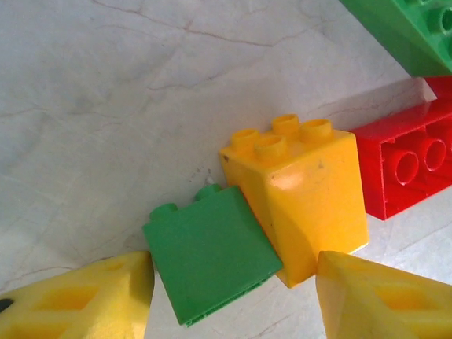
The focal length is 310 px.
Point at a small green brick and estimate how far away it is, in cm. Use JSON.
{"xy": [209, 256], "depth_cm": 8.8}
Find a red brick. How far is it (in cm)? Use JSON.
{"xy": [425, 158], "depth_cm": 11.9}
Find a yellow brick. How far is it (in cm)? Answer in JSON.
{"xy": [299, 197], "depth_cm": 8.6}
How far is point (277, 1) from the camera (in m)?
0.11
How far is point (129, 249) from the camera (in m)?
0.10
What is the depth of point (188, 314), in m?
0.08
